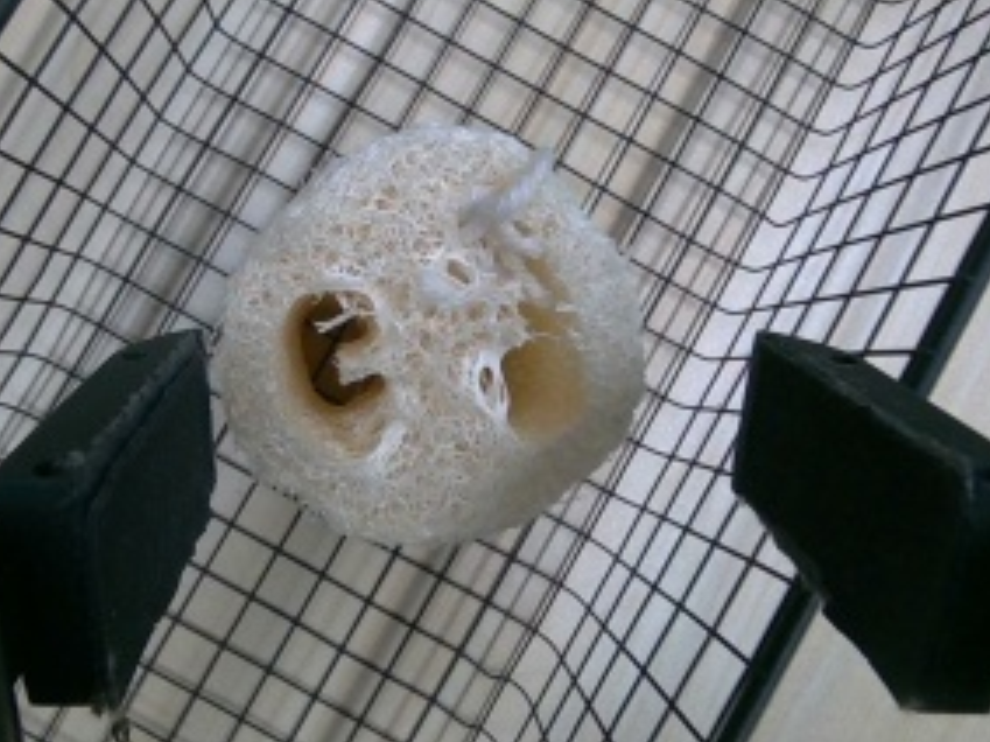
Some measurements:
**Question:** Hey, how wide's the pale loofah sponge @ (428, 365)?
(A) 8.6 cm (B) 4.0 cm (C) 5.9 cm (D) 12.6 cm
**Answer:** C

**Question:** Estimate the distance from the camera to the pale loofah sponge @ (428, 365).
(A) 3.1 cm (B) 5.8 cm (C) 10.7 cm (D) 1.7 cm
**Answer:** C

